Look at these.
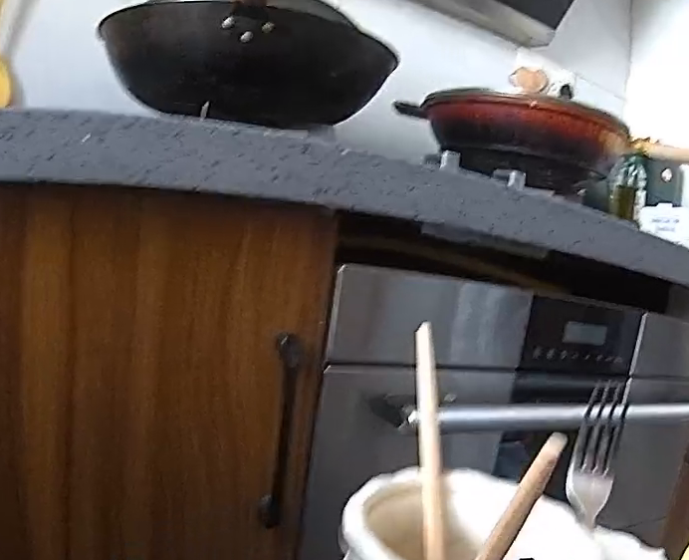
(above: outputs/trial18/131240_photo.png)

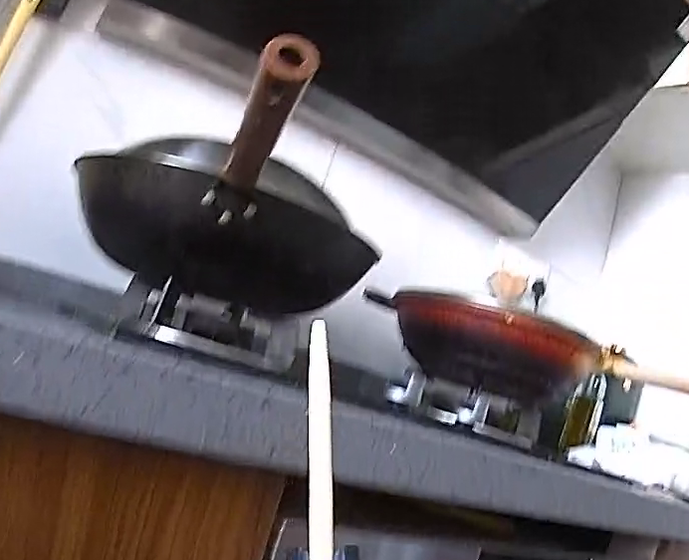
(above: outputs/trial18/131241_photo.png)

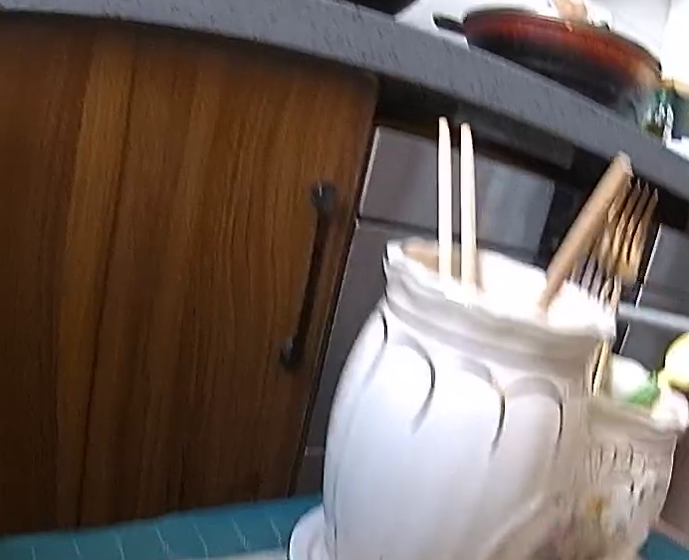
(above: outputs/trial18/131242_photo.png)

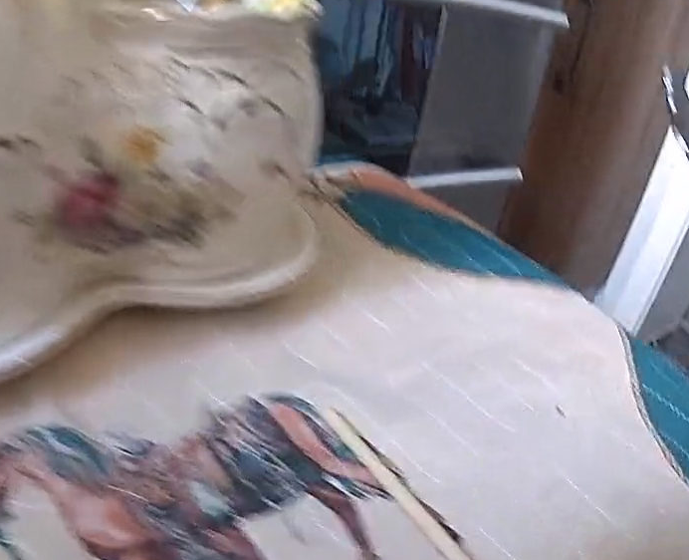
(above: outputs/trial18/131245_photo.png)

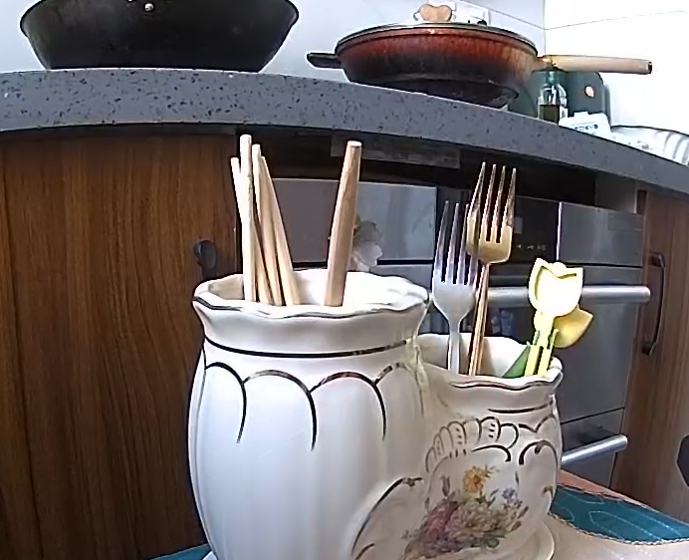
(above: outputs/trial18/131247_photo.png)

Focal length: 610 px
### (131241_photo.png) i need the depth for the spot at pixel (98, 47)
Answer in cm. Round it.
84

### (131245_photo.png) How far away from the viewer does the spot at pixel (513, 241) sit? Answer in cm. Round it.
92

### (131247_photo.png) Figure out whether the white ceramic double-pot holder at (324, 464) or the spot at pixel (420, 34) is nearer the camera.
white ceramic double-pot holder at (324, 464)

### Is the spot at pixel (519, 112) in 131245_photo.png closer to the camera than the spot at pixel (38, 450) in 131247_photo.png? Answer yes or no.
No

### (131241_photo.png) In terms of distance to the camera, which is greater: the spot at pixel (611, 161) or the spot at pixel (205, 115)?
spot at pixel (611, 161)

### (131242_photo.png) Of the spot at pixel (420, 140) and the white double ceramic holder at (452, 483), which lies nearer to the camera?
white double ceramic holder at (452, 483)

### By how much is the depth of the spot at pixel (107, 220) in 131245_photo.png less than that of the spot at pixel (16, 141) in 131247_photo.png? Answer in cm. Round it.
22

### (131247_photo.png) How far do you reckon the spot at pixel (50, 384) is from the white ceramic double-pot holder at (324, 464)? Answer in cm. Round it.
33

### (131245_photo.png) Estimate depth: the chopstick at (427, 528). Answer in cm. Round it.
16

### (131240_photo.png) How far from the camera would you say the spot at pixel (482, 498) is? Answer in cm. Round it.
21

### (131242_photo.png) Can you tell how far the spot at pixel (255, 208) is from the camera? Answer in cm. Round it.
46

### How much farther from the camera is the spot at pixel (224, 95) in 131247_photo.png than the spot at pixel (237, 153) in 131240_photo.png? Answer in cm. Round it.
8

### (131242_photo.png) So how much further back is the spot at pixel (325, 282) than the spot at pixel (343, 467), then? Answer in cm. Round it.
29

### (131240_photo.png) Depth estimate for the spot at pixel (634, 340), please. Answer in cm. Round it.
64

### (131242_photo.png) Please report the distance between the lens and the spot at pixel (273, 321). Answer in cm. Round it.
49

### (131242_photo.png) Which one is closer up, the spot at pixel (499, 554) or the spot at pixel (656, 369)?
spot at pixel (499, 554)

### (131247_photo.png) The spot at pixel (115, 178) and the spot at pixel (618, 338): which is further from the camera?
spot at pixel (618, 338)

